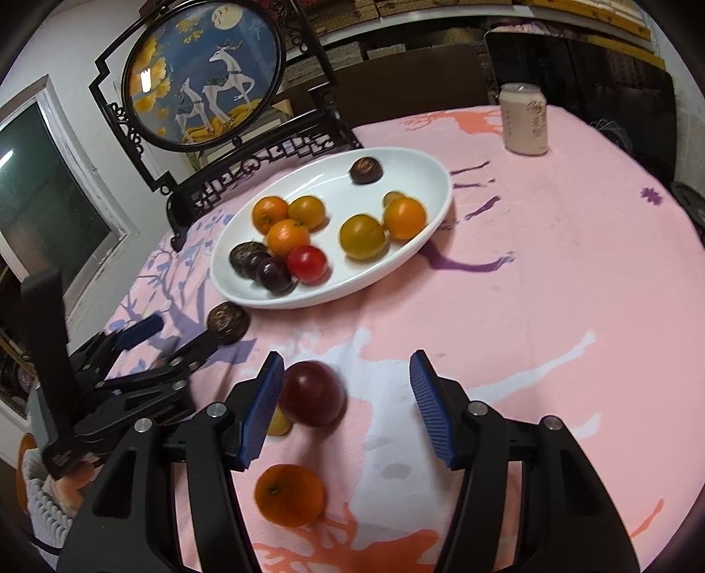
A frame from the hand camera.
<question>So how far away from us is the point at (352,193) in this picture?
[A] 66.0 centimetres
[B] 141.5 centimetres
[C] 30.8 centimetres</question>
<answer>[C]</answer>
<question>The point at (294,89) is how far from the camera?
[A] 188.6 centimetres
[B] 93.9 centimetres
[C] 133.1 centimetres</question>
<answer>[B]</answer>
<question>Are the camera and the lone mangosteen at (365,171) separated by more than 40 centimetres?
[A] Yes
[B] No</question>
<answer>[B]</answer>
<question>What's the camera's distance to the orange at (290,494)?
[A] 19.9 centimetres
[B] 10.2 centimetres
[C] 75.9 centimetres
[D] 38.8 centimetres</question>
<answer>[B]</answer>
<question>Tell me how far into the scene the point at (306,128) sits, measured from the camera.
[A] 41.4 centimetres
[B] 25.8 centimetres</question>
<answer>[A]</answer>
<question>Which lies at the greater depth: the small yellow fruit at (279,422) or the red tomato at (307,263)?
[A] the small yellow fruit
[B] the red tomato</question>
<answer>[B]</answer>
